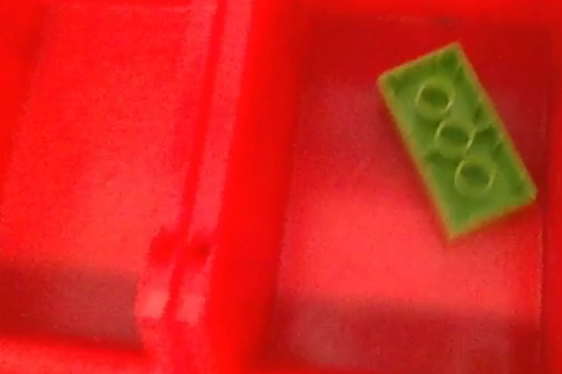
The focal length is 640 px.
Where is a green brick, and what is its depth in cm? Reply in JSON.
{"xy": [469, 164], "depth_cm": 22.5}
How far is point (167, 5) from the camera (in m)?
0.28
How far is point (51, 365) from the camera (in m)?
0.20
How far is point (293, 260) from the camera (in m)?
0.24
